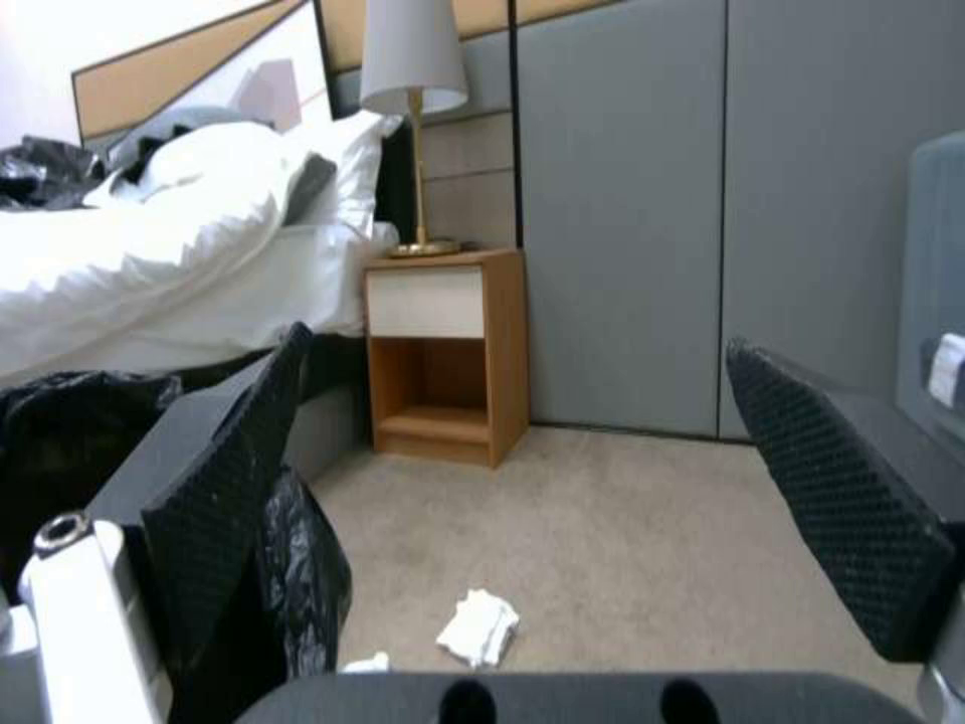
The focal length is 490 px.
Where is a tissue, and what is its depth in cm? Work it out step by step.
Location: (478, 626)
Edges: (461, 661), (499, 598)
Size in the image = √((499 - 461)² + (661 - 598)²) = 74 px
Real size ≈ 10.8 cm
Distance = focal length · real size / size in the image = 490 · 10.8 / 74 = 71.5 cm
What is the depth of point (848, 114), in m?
1.112
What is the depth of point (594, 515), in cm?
104.5
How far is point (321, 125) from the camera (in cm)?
151.3
